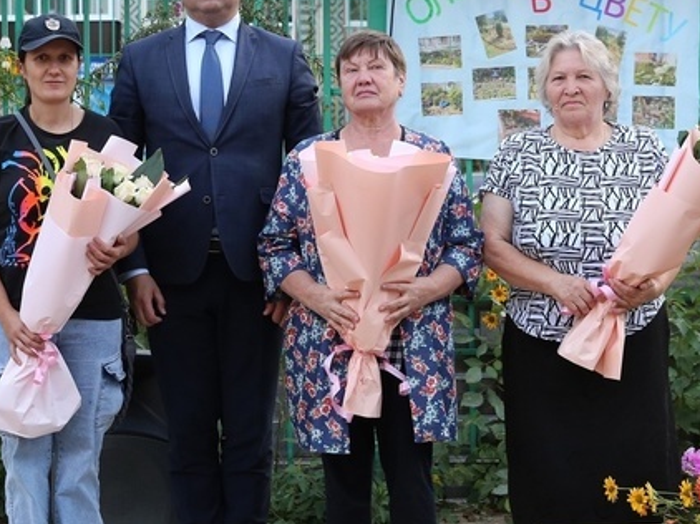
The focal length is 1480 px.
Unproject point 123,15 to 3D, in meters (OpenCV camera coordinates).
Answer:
(-0.90, -0.98, 5.79)

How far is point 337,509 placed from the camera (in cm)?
404

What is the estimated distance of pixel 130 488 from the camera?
4915 mm

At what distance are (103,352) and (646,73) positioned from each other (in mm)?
2648

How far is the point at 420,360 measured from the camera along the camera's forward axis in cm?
394

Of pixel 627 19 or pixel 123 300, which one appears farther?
pixel 627 19

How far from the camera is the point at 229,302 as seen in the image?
4.11 meters

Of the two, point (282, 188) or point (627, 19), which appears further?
point (627, 19)

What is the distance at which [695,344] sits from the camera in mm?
5553

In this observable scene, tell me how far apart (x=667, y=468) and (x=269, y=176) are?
1.35m

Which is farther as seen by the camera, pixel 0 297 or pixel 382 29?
pixel 382 29

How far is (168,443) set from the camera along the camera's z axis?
4.51m

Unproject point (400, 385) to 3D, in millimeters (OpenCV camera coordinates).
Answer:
(134, 328, 3938)

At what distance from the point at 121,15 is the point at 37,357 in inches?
99.2

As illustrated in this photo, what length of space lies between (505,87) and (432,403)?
2068mm

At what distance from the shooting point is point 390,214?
371 cm

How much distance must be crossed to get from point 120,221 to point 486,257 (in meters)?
1.01

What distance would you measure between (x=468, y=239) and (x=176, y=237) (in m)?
0.81

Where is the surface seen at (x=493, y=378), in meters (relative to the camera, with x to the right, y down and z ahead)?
(0.55, 0.45, 5.69)

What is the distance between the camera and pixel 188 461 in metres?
4.17

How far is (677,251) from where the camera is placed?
3781 millimetres
